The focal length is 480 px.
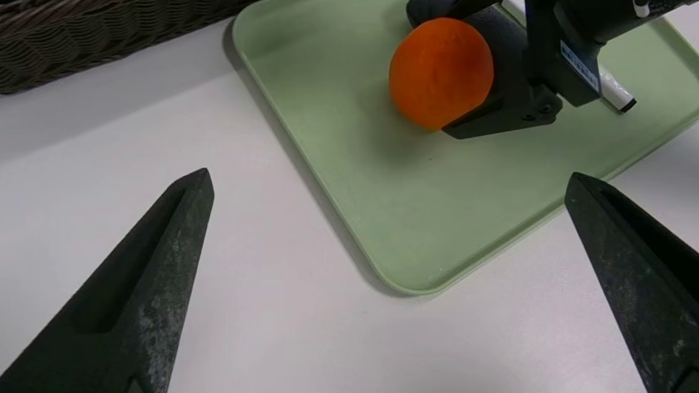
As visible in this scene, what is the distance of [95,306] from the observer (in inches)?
3.10

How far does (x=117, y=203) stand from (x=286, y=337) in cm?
14.7

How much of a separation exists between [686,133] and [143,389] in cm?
48.6

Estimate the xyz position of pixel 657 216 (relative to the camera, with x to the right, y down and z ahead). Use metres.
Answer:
(0.252, 0.017, 0.383)

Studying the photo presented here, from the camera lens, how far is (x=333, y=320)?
1.041ft

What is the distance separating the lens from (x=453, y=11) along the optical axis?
0.357 m

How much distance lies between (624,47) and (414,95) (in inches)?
9.85

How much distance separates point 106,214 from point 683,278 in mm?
327

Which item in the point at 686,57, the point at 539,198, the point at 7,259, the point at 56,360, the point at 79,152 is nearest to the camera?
the point at 56,360

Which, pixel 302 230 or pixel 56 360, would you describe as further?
pixel 302 230

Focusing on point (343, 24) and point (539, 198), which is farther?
point (343, 24)

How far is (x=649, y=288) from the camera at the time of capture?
0.088 m

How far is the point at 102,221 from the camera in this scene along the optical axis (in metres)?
0.321

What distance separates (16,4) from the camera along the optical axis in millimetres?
256

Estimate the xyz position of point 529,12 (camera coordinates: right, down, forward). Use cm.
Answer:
(9.8, -10.0, 25.6)

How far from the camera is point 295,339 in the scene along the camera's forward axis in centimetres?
31.0

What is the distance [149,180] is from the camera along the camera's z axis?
1.100 feet

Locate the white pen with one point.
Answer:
(611, 89)
